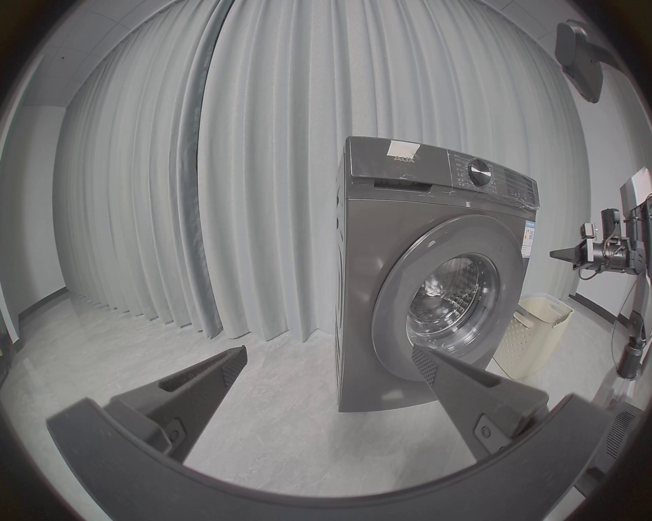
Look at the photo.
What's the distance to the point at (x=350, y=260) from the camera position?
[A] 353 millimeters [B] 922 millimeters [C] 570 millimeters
[A]
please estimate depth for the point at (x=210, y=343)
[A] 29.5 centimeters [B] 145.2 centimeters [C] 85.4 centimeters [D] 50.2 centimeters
[C]
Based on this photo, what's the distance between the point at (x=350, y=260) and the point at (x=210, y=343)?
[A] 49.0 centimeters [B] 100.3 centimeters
[B]
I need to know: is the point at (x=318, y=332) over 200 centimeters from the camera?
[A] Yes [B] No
[B]
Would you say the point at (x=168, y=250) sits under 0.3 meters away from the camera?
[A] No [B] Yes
[A]
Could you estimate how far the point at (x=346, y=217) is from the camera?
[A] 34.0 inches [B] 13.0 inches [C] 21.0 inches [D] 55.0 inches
[B]
